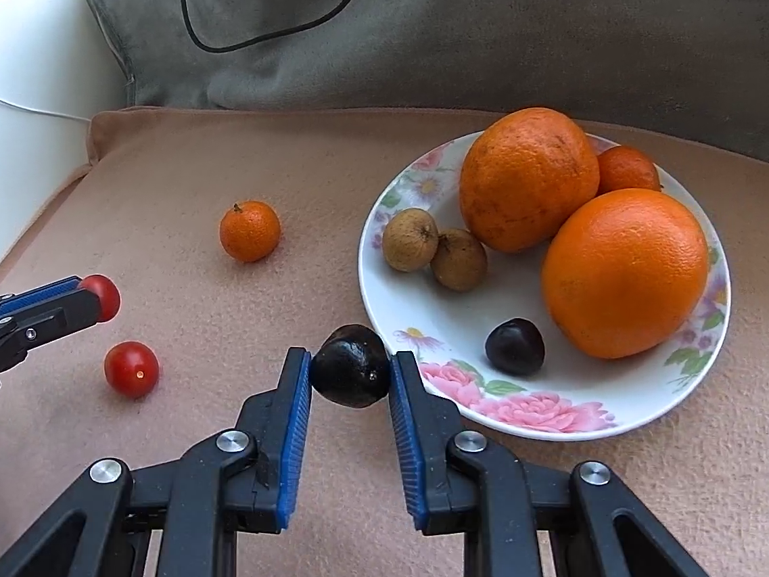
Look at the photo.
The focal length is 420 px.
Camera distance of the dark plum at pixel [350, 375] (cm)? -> About 11.0 cm.
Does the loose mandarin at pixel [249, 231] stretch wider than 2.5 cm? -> yep
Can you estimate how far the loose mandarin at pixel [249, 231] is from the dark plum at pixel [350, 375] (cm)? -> roughly 14.3 cm
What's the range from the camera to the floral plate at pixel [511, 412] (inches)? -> It's roughly 5.1 in from the lens.
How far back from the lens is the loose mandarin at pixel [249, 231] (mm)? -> Maybe 233 mm.
